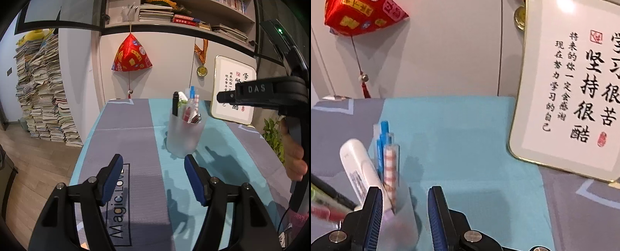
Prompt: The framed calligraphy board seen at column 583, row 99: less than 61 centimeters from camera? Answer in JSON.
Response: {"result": true}

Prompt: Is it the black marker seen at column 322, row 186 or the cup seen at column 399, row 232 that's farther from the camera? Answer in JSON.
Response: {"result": "cup"}

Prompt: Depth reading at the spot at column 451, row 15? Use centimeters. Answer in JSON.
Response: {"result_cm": 51.5}

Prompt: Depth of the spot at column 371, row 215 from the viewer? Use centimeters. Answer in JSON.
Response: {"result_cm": 8.8}

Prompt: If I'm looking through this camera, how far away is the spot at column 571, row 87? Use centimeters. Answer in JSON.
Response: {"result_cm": 27.9}

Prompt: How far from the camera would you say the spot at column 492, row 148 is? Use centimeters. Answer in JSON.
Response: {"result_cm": 33.9}

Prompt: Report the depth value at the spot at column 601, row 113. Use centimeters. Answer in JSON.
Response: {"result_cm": 27.4}

